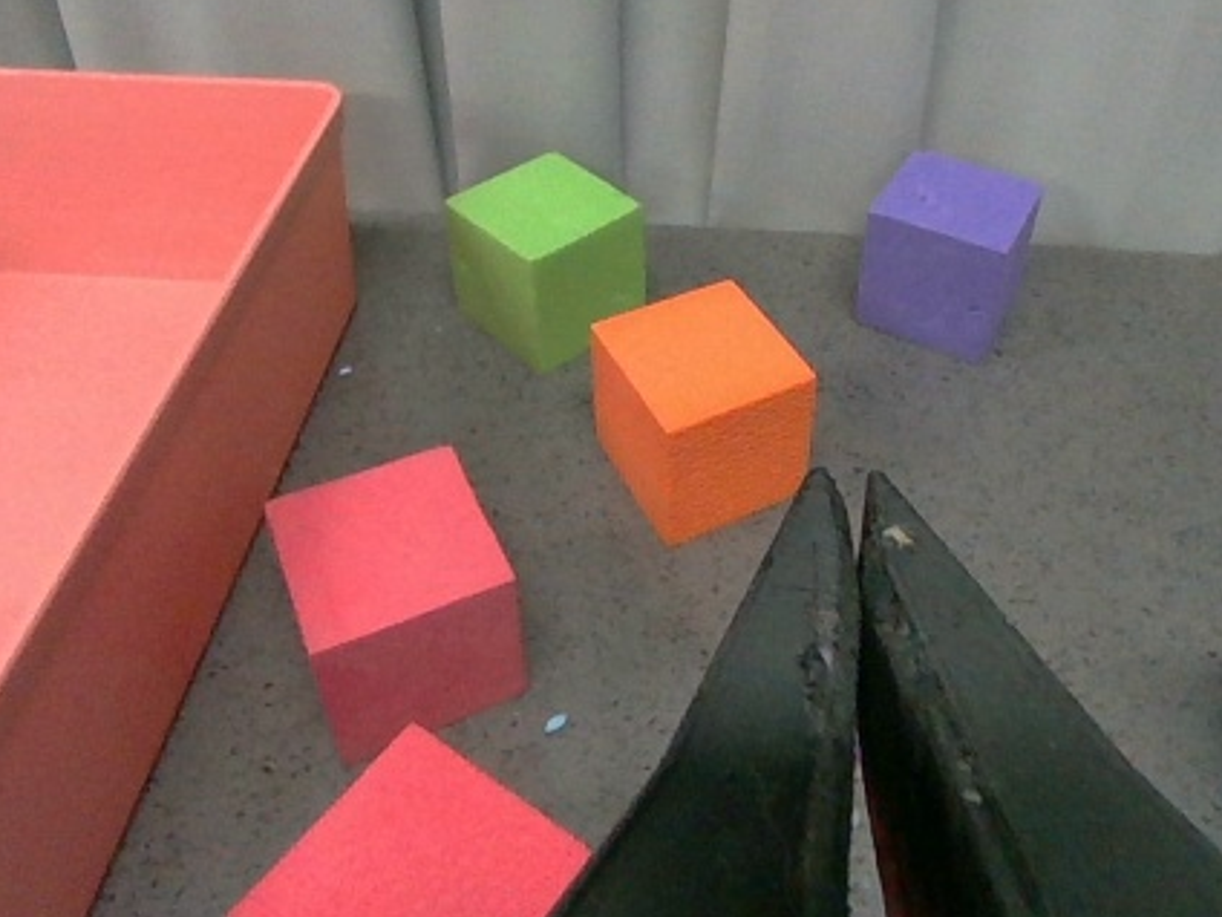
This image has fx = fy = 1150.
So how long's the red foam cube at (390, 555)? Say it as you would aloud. three inches
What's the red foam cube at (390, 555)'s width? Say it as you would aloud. two inches
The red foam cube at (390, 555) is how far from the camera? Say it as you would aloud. thirteen inches
